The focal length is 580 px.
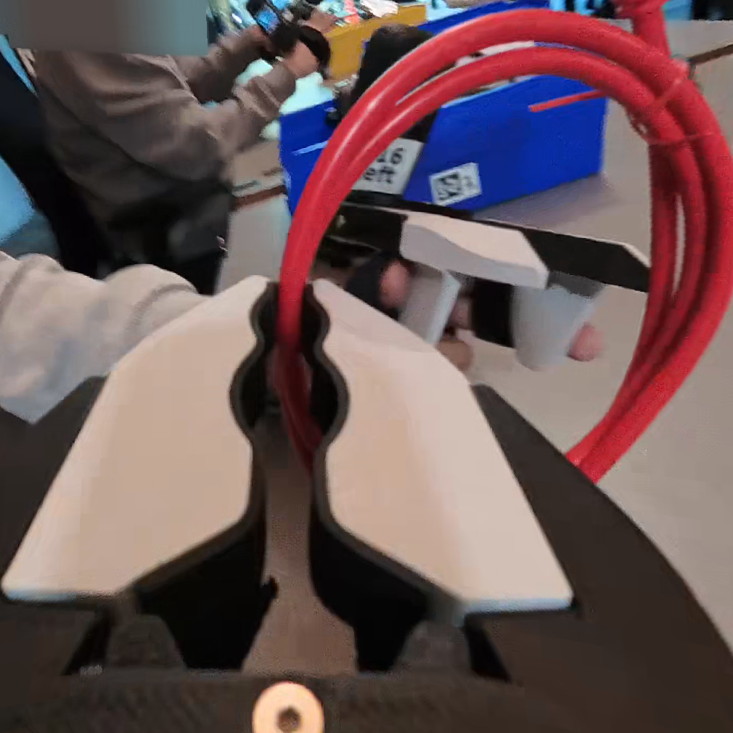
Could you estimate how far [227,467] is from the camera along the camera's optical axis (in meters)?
0.080

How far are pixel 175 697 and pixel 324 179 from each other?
9.3cm

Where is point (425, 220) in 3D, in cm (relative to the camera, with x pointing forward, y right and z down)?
(20.9, 2.0, -5.3)

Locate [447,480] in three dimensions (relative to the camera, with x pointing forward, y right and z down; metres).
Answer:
(0.083, 0.010, 0.015)

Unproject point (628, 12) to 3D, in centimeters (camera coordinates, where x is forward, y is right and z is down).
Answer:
(12.7, 5.5, -7.6)

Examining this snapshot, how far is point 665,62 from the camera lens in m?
0.123

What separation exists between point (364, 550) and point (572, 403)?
265 mm

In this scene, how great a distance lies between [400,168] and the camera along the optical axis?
30.9 cm

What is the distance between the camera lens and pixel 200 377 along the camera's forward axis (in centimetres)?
9.4

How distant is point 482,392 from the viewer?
10.0 centimetres

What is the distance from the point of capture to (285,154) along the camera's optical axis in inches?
25.58

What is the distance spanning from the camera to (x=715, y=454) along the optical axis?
27.5 cm

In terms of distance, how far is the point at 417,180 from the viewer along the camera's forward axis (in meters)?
0.513

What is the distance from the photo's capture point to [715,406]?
296mm

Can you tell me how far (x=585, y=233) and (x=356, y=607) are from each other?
1.451 ft
